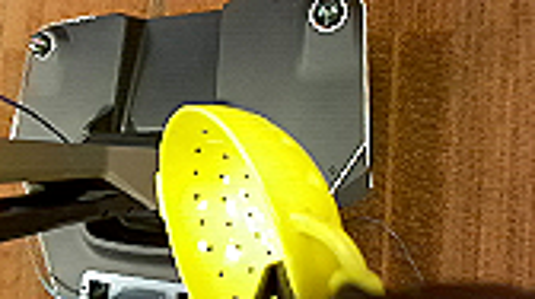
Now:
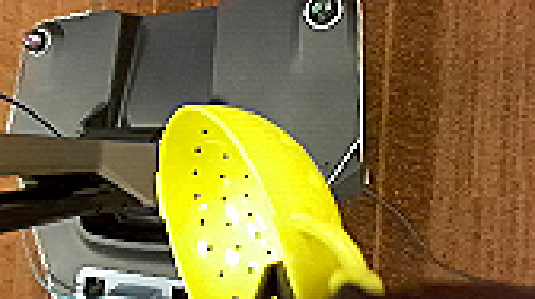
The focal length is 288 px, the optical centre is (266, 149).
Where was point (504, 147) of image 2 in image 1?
[510, 271]
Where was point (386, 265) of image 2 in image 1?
out of view
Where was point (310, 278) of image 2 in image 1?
moved
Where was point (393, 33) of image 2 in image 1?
[396, 144]
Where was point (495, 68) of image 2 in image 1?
[500, 188]
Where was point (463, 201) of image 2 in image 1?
out of view
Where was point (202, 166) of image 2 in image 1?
moved
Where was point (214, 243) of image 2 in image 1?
moved
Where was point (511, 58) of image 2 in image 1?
[516, 179]
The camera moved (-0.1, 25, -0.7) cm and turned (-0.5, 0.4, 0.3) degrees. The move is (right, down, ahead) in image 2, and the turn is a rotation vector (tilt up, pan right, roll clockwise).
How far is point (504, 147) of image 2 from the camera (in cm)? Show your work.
In image 1: (510, 271)
Lens distortion: small
Without the rotation = (510, 271) rotated by (0.5, -0.4, -0.3) degrees = (506, 266)
Parallax in y = 266 - 147 = 119 px
Pixels from centre = 266 - 149 = 117 px
Depth = (focal length * move down - pixels from centre * move ahead) / parallax = (288 * 25 - 117 * (-0.7)) / 119 = (7200 - (-81.9)) / 119 = 7281.9 / 119 = 61.2 cm
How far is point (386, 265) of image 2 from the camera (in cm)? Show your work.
In image 1: out of view, so can't triangulate
Depth by eye ≈ 65.6 cm
